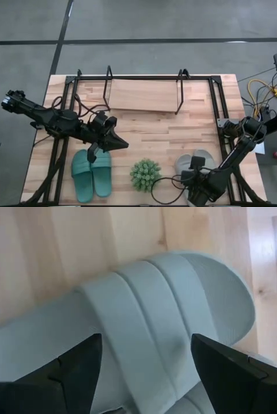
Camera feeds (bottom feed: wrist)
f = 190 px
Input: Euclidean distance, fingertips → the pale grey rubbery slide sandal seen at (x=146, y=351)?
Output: About 0.3 in straight-line.
